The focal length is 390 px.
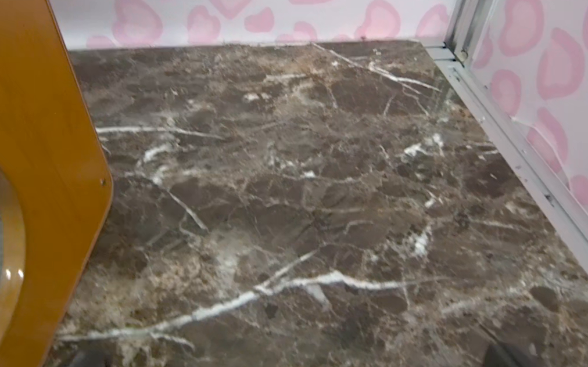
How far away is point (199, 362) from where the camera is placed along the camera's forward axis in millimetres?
220

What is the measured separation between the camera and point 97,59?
1.354ft

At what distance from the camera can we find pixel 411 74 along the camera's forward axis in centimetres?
42.0

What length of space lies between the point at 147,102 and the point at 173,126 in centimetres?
4.5

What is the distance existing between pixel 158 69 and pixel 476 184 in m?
0.323

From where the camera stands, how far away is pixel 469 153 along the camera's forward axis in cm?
34.1

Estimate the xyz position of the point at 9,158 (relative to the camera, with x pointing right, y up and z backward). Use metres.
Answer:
(-0.128, 0.011, -0.173)

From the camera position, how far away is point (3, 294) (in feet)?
0.616

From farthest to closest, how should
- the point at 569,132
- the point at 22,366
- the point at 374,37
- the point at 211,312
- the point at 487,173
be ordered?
the point at 374,37 > the point at 569,132 > the point at 487,173 > the point at 211,312 > the point at 22,366

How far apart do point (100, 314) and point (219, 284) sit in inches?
2.71

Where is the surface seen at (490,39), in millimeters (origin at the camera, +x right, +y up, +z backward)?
(244, 168, -474)

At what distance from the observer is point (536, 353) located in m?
0.232

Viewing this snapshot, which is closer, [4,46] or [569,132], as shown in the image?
[4,46]

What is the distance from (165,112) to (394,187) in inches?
8.37

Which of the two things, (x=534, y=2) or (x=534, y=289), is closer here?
(x=534, y=289)

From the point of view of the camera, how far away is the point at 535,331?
0.788 feet

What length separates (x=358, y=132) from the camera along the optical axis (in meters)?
0.350

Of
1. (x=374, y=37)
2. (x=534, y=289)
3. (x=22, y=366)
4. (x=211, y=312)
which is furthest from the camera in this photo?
(x=374, y=37)

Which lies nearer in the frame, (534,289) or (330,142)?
(534,289)

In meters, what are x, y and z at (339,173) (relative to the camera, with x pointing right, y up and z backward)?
(0.036, 0.009, -0.317)

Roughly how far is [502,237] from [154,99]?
0.316 metres

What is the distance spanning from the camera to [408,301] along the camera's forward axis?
249mm

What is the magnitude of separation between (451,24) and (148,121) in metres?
0.401
